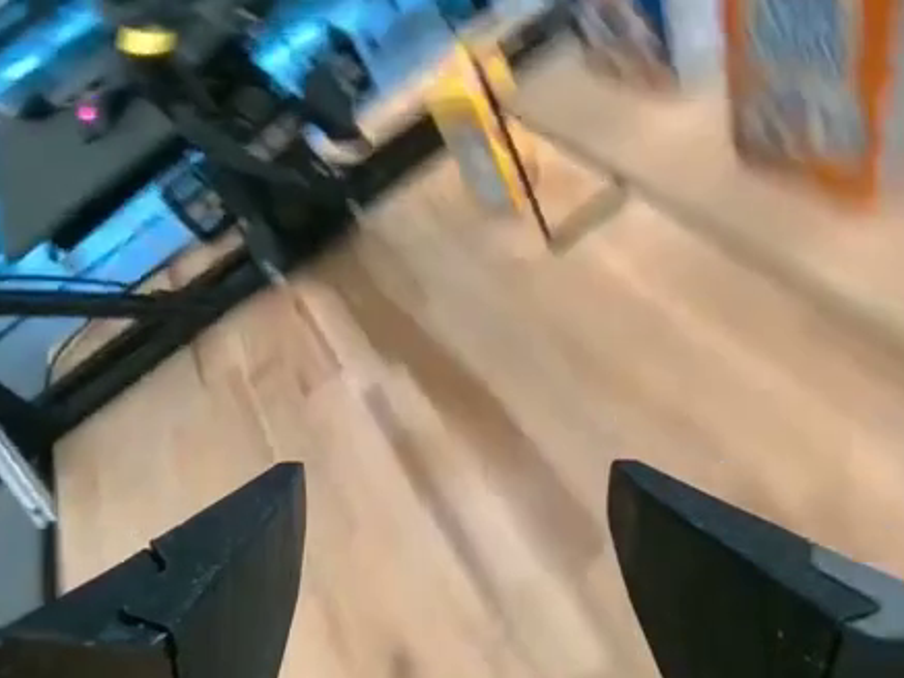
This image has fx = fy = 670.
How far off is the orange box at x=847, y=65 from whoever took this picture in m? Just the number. 0.239
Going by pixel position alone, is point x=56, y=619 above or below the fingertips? below
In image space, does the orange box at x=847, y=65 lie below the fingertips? no
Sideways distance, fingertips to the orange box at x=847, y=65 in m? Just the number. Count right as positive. +0.149
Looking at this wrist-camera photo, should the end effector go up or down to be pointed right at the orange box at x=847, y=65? up
